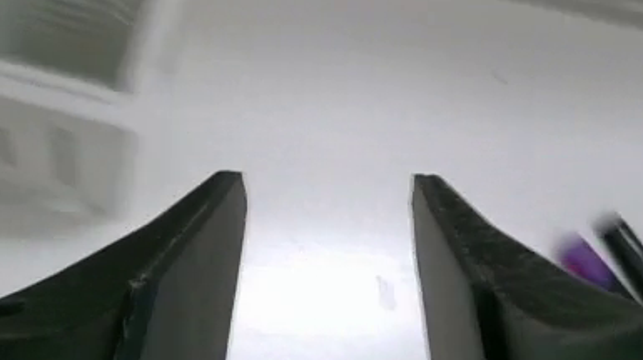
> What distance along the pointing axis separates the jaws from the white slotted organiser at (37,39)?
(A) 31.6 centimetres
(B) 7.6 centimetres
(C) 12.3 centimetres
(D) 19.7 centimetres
(D)
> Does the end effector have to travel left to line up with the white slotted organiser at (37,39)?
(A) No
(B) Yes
(B)
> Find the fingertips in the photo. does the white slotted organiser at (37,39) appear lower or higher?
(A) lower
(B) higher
(B)
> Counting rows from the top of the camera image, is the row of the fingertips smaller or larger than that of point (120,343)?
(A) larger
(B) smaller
(B)
